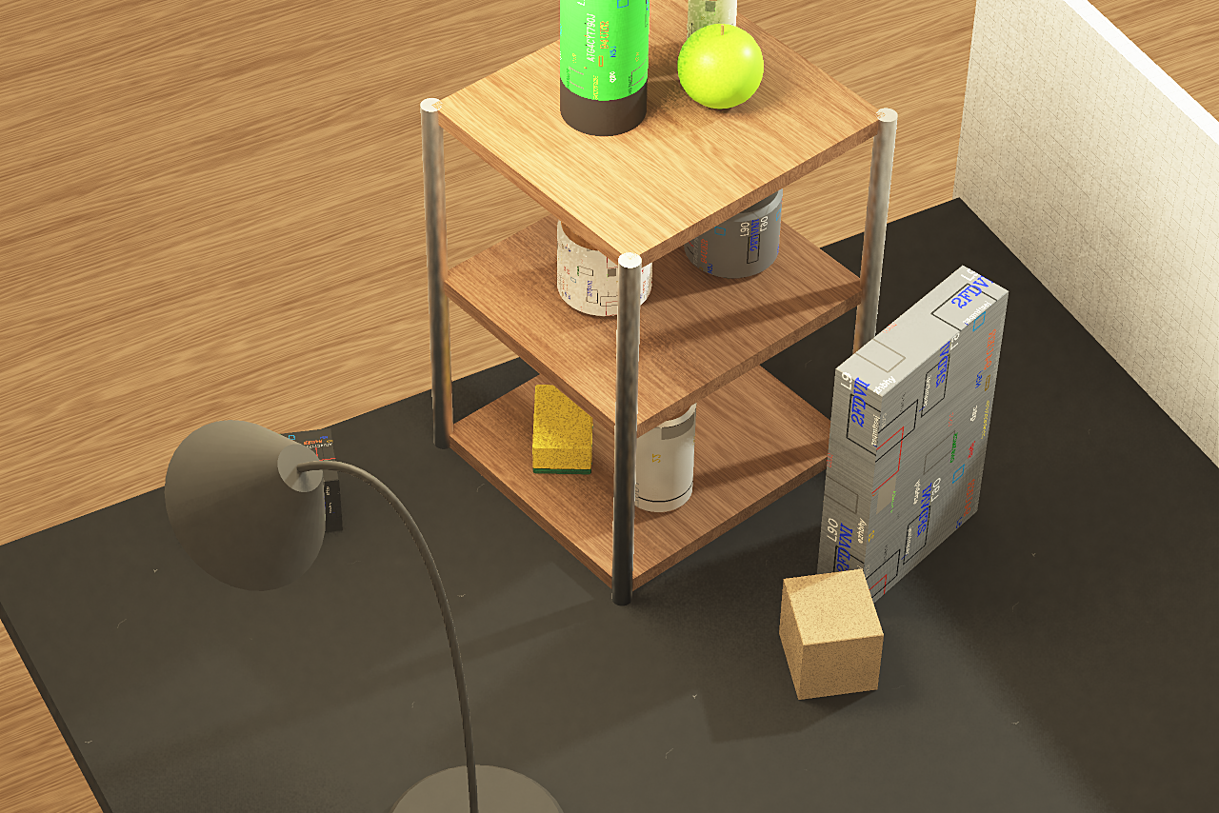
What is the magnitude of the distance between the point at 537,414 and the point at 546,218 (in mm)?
191

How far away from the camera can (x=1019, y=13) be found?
295.0 cm

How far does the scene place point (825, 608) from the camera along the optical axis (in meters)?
2.66

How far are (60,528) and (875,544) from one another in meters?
0.77

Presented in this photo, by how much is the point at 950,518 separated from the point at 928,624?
116 millimetres

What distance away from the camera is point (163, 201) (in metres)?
4.35

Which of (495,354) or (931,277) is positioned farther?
(495,354)

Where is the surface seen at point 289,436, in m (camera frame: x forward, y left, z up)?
(2.817, 0.301, -0.028)

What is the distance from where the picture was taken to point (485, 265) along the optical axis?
2.77 m

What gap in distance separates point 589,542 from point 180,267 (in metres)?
1.60

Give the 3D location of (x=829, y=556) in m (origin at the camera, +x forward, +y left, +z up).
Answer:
(2.738, -0.201, -0.137)

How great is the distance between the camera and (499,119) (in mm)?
2605

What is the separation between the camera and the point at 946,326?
262.1 cm

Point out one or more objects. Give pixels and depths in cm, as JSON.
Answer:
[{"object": "box", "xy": [911, 432], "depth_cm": 264.4}]

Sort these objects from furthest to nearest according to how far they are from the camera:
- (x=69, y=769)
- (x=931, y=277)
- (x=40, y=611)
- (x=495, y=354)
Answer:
(x=495, y=354), (x=69, y=769), (x=931, y=277), (x=40, y=611)

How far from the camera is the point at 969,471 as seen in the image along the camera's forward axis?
2793mm

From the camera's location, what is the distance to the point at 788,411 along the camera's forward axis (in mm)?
2925

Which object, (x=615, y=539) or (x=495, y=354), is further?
(x=495, y=354)
